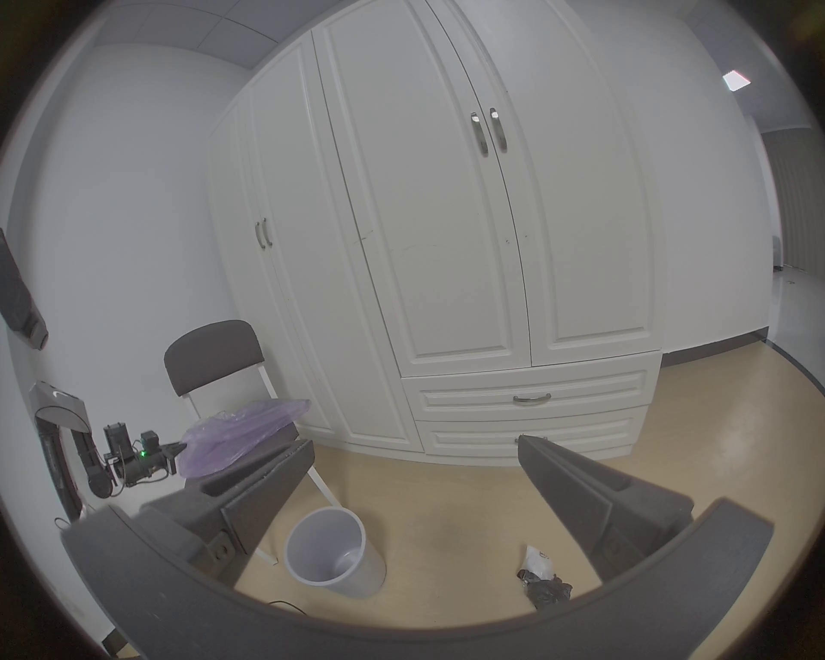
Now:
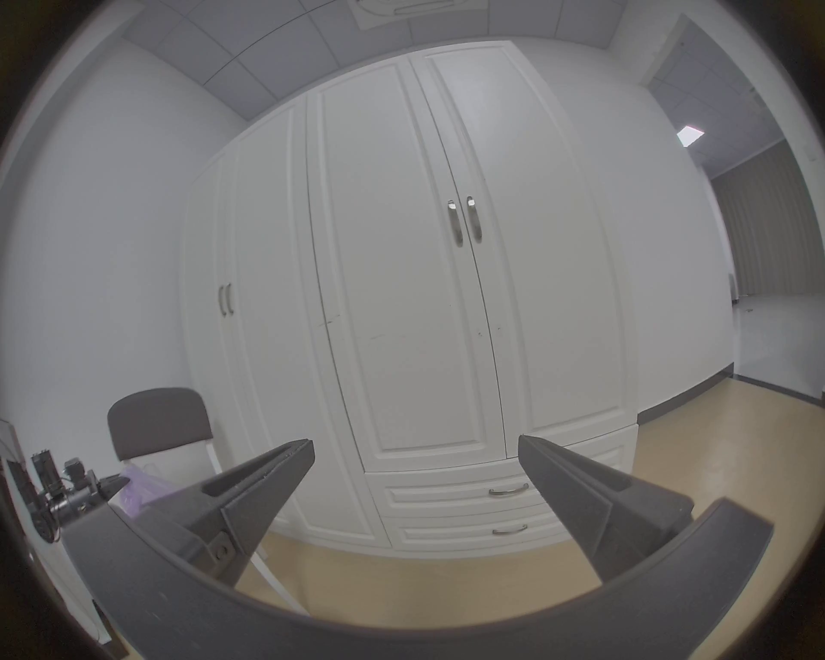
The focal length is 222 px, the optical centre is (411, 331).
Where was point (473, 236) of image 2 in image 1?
[498, 146]
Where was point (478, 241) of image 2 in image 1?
[504, 151]
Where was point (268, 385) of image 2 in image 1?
[311, 305]
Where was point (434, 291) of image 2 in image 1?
[462, 201]
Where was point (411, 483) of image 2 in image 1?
[443, 387]
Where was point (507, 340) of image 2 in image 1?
[534, 249]
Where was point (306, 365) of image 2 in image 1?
[345, 281]
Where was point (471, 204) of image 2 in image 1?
[494, 116]
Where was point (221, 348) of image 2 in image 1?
[264, 280]
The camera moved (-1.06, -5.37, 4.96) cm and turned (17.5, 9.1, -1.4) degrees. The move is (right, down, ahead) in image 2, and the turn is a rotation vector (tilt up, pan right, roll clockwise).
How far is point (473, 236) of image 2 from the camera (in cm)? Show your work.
Match in image 1: (498, 146)
Lens distortion: too large to triangulate
Depth by eye ≈ 48.0 cm
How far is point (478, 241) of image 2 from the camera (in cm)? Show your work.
Match in image 1: (504, 151)
Lens distortion: too large to triangulate
Depth by eye ≈ 47.9 cm
